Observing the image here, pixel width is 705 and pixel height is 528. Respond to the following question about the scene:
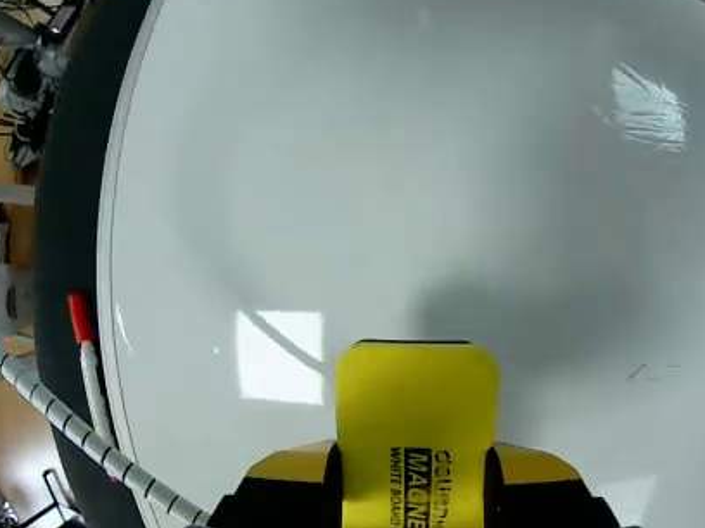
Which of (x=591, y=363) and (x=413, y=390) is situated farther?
(x=591, y=363)

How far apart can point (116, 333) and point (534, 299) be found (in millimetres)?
261

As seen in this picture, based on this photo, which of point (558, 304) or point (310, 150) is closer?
point (558, 304)

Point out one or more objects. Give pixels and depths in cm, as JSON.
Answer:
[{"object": "yellow whiteboard eraser", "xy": [417, 402], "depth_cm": 9.4}]

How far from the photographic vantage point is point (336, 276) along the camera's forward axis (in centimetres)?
18.2

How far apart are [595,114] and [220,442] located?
0.959ft

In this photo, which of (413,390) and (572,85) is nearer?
(413,390)

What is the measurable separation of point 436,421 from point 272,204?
14.0 cm

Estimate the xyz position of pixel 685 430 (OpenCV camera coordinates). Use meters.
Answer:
(0.207, 0.105, 0.140)

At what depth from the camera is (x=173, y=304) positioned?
7.90 inches

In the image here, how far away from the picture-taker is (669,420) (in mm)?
143

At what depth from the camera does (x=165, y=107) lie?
20.8 centimetres

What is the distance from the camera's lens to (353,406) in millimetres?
97

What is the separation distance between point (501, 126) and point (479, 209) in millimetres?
48

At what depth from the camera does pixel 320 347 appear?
183mm

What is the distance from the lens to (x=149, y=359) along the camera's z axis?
20.5 centimetres

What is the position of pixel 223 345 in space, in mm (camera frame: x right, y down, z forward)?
(-74, 44, 194)

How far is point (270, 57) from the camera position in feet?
0.637
